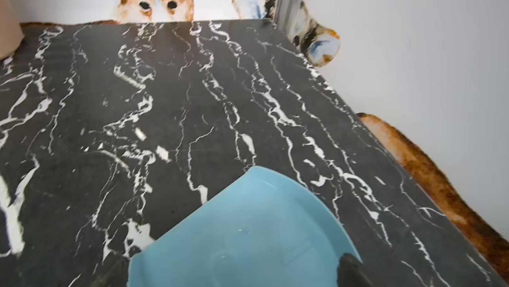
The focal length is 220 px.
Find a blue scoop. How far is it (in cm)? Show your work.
Position in the image: (239, 270)
Opposite edges: (145, 249), (355, 249)
Span in pixels = 355 - 145 = 210 px
Actual span ≈ 14.7 cm
Distance = focal length × actual span / span in pixels = 220 × 14.7 / 210 = 15.4 cm
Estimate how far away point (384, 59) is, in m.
0.288
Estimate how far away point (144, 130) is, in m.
0.230
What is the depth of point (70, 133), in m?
0.218
